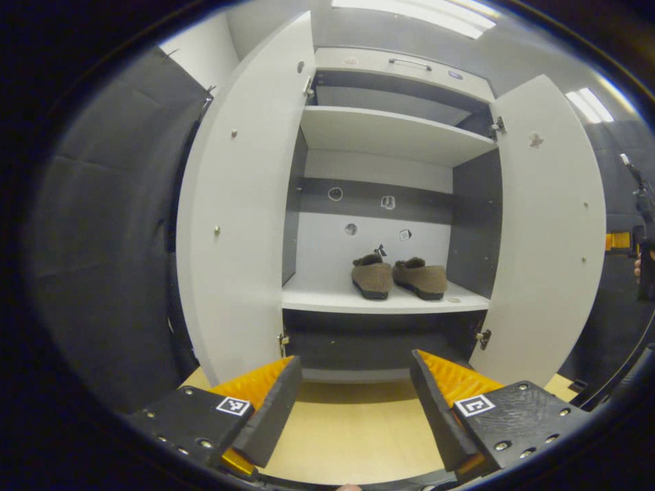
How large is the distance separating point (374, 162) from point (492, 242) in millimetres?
442

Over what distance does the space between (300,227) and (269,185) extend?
14.13 inches

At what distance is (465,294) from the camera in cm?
48.2

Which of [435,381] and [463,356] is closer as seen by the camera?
[435,381]

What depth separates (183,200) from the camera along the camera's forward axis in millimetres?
136

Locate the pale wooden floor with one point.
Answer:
(351, 436)

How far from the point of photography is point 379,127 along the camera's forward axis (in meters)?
0.444

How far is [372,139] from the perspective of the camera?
20.44 inches

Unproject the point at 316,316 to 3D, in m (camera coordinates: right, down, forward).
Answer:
(-0.041, 0.261, 0.677)

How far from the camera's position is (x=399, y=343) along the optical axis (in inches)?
23.17

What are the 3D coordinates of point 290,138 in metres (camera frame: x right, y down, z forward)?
(-0.074, -0.228, 0.364)

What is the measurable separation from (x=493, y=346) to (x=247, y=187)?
617 mm

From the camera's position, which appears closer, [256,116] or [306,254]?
[256,116]

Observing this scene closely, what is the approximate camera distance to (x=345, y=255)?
2.153 feet

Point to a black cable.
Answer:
(623, 365)

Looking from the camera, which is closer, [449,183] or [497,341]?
[497,341]

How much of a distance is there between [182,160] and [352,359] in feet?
4.033

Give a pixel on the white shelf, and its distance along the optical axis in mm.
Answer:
[323, 299], 457 mm

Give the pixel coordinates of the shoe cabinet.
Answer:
(391, 136)

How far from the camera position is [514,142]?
0.313m

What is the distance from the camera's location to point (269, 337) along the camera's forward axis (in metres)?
0.332
